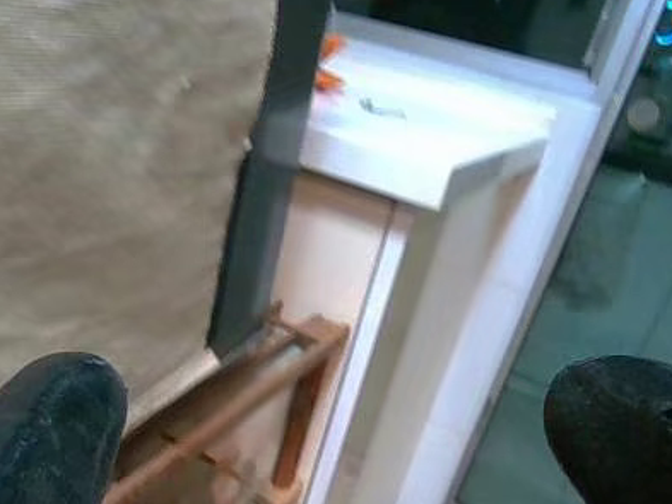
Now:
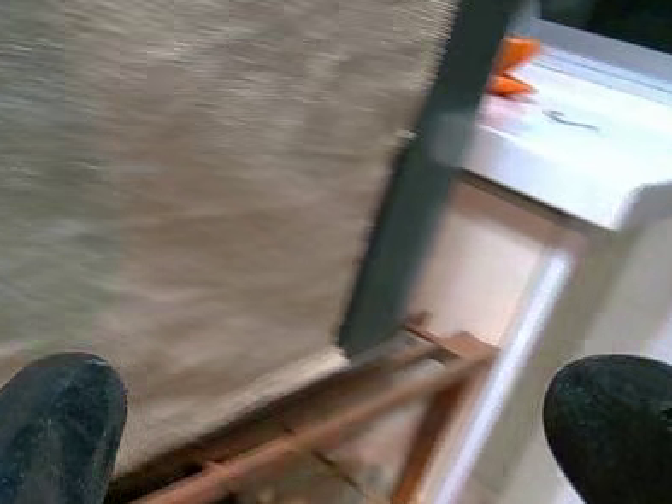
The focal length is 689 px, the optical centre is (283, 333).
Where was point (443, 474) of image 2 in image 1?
[316, 450]
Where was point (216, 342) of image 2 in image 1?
hidden
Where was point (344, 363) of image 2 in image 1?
[216, 364]
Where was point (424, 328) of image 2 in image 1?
[282, 319]
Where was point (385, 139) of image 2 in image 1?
[231, 152]
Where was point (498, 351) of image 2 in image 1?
[350, 328]
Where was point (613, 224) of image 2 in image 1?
[436, 206]
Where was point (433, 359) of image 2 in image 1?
[294, 346]
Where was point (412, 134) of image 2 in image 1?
[251, 144]
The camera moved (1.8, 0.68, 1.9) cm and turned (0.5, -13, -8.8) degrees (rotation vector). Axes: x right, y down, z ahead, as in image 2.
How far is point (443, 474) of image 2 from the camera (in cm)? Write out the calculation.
Match in image 1: (316, 450)
Lens distortion: small
Corrected for the turn = (316, 450) rotated by (-0.5, 13, 8.8) degrees = (457, 476)
Disparity in x = 457 - 443 = 14 px
Pixels from centre = 457 - 283 = 174 px
Depth = (focal length · move right - pixels from centre · move ahead) / disparity = (689 · 1.8 - 174 · 1.9) / 14 = (1240.2 - 330.6) / 14 = 909.6 / 14 = 65.0 cm
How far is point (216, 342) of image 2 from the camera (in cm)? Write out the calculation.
Match in image 1: hidden, so can't triangulate
Depth ≈ 31.3 cm
